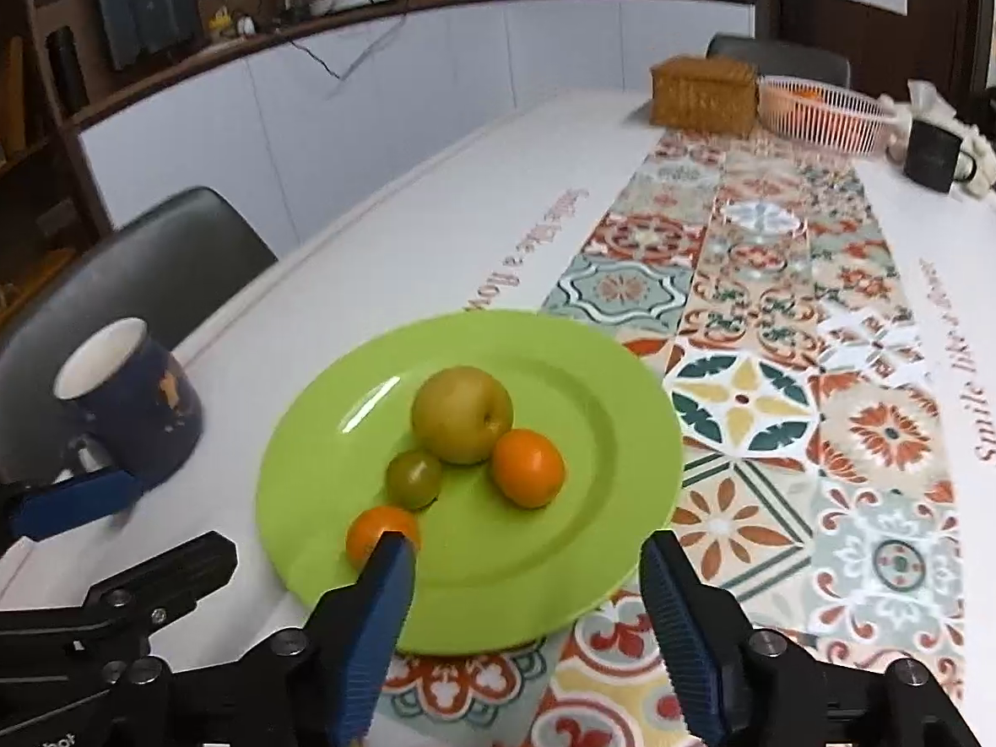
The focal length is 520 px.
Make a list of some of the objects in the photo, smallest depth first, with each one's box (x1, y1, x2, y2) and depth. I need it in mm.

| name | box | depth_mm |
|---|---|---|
| orange fruit | [345, 506, 421, 568] | 208 |
| green plate | [257, 310, 682, 655] | 218 |
| orange fruit | [490, 429, 566, 509] | 231 |
| small green fruit | [385, 449, 443, 511] | 238 |
| black mug | [53, 317, 203, 490] | 244 |
| black mug | [904, 119, 977, 192] | 509 |
| pink plastic basket | [758, 76, 896, 155] | 616 |
| brown wicker basket | [651, 56, 757, 135] | 635 |
| black chair | [706, 33, 851, 88] | 922 |

